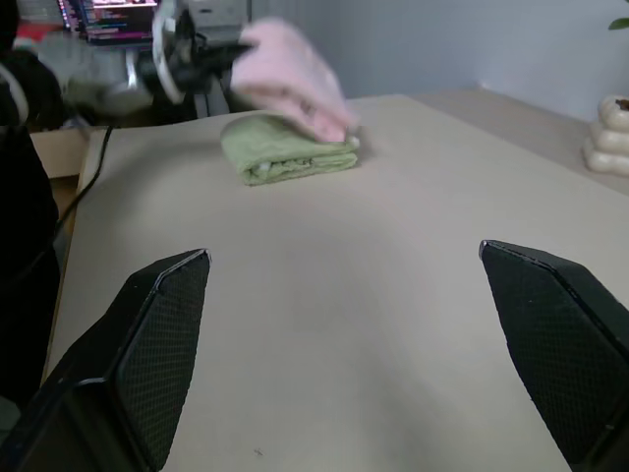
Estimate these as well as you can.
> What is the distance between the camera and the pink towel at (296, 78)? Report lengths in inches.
It's roughly 17.7 inches from the lens.
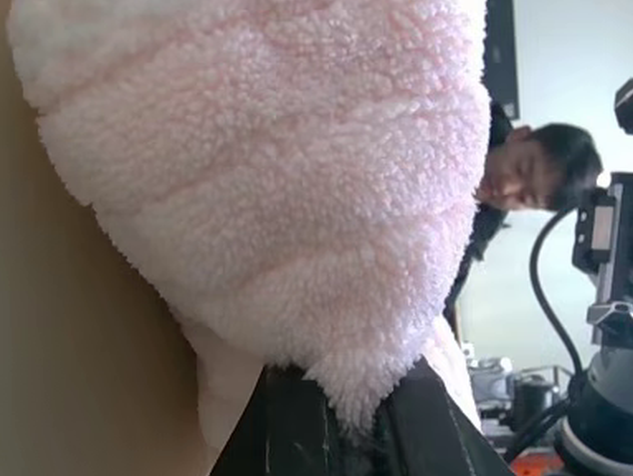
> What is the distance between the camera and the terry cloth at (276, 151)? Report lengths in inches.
It's roughly 2.6 inches from the lens.
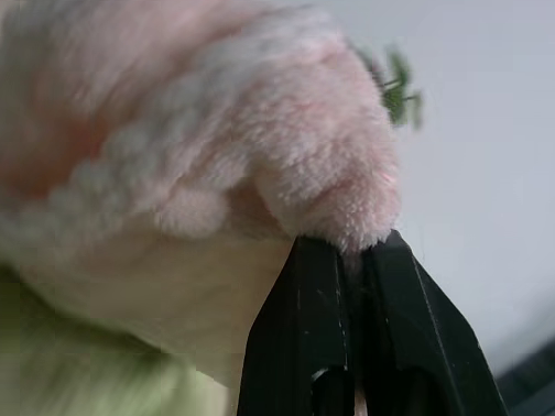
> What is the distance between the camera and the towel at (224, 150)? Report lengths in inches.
It's roughly 2.9 inches from the lens.
